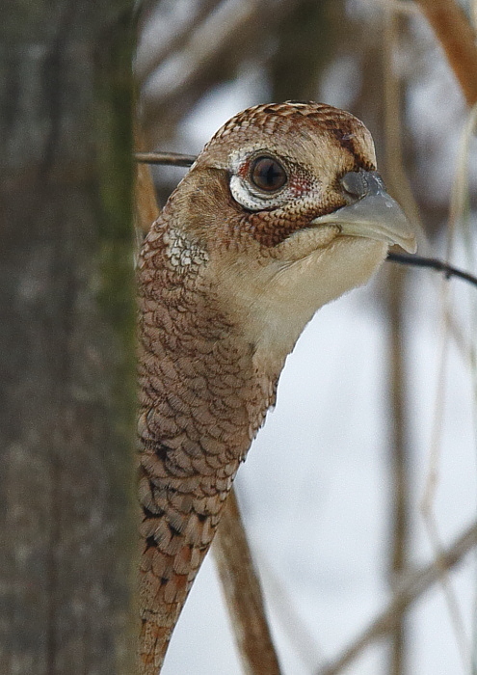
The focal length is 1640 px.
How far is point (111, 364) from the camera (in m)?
0.299
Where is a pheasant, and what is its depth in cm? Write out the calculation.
Pixel: (238, 317)
Edges: (142, 672), (315, 105)
Apparent size = sqrt((315 - 142)**2 + (672 - 105)**2) = 593 px
True size ~ 15.5 cm
Depth = focal length * true size / apparent size = 1640 * 15.5 / 593 = 42.9 cm
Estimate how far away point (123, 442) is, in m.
0.302
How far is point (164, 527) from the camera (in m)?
0.436
